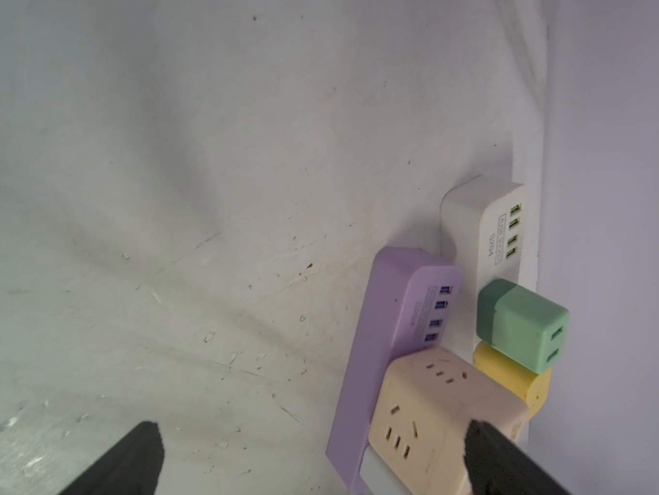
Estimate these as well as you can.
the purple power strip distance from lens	181 mm
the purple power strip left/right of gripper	right
